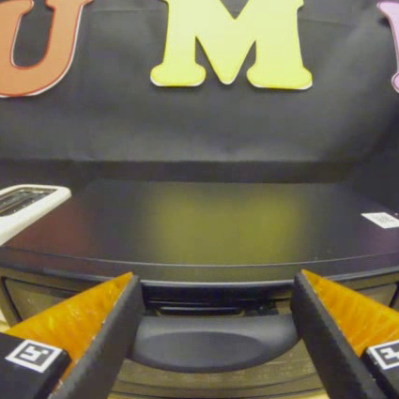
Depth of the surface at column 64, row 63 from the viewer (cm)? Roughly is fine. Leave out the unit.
57
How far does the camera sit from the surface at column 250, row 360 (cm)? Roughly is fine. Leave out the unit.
12
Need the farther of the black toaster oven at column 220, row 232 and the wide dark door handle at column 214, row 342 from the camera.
black toaster oven
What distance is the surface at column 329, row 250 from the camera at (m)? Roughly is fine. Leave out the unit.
0.18
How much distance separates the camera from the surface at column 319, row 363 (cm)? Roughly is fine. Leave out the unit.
9
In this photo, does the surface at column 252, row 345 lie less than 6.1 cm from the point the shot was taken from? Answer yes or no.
No.
